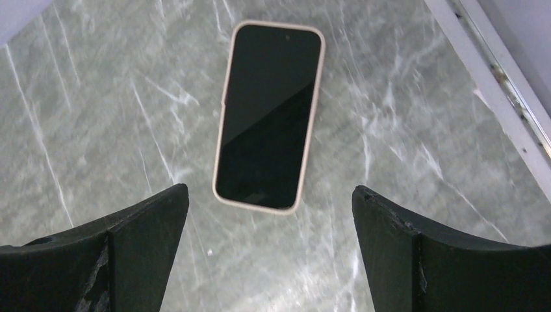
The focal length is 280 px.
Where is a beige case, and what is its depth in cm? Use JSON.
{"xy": [280, 211], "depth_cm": 23.4}
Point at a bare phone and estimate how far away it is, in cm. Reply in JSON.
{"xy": [276, 50], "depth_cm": 22.2}
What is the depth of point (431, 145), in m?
0.225
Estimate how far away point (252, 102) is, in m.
0.229
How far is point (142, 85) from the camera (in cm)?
25.1
